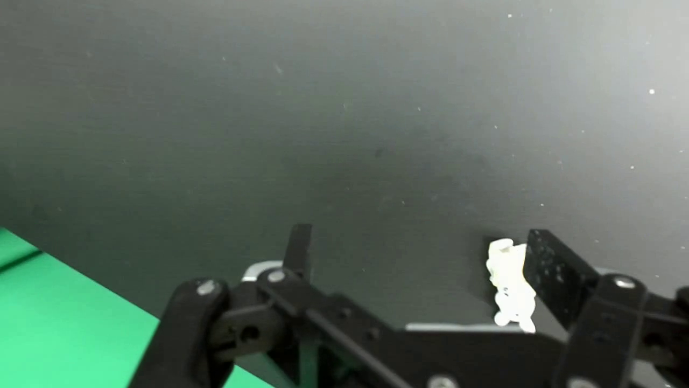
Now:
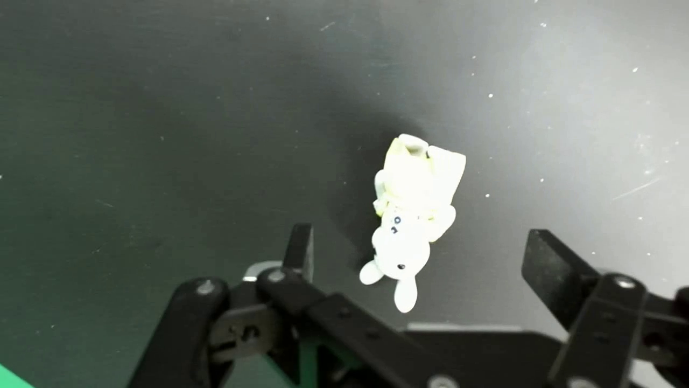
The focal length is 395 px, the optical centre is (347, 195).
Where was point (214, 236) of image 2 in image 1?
[401, 315]
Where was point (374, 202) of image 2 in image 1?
[490, 278]
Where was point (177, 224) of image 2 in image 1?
[379, 313]
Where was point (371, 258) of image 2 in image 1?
[499, 310]
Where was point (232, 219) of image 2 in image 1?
[409, 304]
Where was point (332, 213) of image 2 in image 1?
[466, 289]
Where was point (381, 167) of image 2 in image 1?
[487, 257]
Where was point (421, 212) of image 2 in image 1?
[519, 282]
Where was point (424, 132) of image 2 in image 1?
[507, 233]
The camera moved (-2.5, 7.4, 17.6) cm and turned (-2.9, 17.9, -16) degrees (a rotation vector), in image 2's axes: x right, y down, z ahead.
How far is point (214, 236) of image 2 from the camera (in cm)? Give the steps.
Match in image 1: (401, 315)
Lens distortion: small
Corrected for the turn = (401, 315) rotated by (2.9, -17.9, 16) degrees = (245, 289)
Parallax in y = 289 − 236 = 53 px
Pixels from centre = 289 − 195 = 94 px
Depth = (focal length × move down − pixels from centre × move ahead) / parallax = (395 × 7.4 − 94 × 17.6) / 53 = (2923 − 1654.4) / 53 = 1268.6 / 53 = 23.9 cm
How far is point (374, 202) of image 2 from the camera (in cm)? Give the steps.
Match in image 1: (490, 278)
Lens distortion: small
Corrected for the turn = (490, 278) rotated by (2.9, -17.9, 16) degrees = (338, 271)
Parallax in y = 271 − 202 = 69 px
Pixels from centre = 271 − 195 = 76 px
Depth = (focal length × move down − pixels from centre × move ahead) / parallax = (395 × 7.4 − 76 × 17.6) / 69 = (2923 − 1337.6) / 69 = 1585.4 / 69 = 23.0 cm
